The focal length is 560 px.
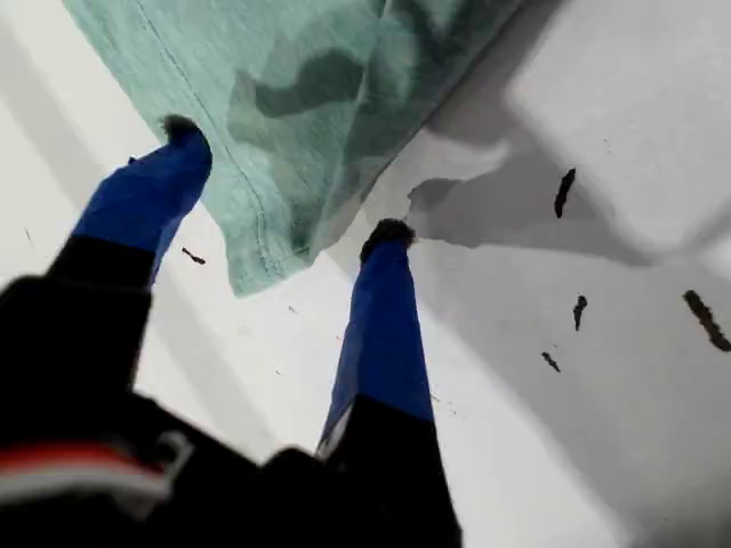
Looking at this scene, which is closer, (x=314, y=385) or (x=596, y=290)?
(x=596, y=290)

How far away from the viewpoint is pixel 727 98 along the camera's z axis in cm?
10.6

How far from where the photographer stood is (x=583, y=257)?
0.448ft

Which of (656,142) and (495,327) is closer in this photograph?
(656,142)

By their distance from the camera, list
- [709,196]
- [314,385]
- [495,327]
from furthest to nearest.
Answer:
[314,385] → [495,327] → [709,196]

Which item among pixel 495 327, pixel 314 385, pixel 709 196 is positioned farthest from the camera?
pixel 314 385

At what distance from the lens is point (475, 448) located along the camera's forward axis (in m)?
0.188

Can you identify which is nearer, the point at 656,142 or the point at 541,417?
the point at 656,142

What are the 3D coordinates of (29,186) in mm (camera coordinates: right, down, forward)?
(-150, -40, 255)

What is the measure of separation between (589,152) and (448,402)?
94 mm

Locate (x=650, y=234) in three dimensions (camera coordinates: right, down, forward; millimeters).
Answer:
(64, -9, 125)

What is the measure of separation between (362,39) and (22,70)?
0.513 ft

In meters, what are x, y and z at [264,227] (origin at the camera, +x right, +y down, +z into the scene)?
(-0.033, -0.016, 0.188)

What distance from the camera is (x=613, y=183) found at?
4.89 inches

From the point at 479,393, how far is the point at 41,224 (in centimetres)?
21.5

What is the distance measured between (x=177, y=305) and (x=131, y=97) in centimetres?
8.7

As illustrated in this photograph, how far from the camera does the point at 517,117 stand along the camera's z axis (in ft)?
0.423

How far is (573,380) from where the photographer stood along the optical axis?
15.5 centimetres

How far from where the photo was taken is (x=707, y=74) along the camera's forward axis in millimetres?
106

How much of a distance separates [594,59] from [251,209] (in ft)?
0.370

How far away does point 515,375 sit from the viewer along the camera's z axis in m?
0.165

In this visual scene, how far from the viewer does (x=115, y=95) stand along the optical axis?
19.8 centimetres
